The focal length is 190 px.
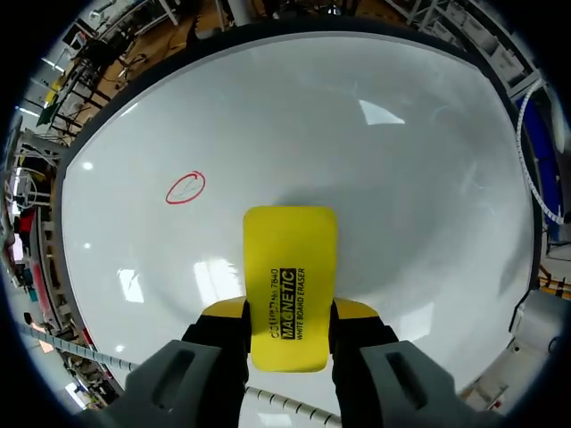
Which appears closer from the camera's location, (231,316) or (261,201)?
(231,316)

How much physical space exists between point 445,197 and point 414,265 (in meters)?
0.067

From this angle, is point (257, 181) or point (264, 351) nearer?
point (264, 351)

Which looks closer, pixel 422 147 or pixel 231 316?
pixel 231 316

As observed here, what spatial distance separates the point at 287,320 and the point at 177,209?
4.76 inches

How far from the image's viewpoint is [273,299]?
87mm

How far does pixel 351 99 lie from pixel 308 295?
150 millimetres

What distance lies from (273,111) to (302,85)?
0.121 feet

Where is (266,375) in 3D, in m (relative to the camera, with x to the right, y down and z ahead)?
(-0.022, 0.147, 0.129)

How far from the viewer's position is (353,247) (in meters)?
0.127

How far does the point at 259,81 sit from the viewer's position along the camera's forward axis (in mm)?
134

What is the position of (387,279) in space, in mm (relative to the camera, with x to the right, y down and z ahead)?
(75, 47, 125)

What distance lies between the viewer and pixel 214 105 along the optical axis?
0.448 ft

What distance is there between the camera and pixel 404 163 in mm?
125

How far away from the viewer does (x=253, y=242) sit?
0.292 ft

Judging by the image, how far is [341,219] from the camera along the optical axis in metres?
0.128

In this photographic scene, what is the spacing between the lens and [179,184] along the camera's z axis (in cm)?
13.6
